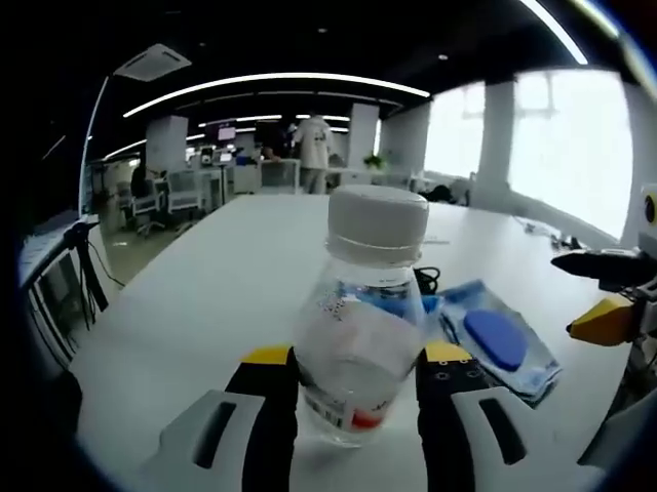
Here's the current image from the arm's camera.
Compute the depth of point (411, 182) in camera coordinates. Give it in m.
3.160 m
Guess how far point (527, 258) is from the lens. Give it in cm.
51.1 cm
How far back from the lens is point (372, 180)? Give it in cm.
316.3 cm
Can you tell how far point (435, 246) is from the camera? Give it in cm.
52.6 cm
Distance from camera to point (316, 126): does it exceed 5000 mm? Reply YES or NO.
NO
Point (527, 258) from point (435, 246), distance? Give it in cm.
32.9 cm
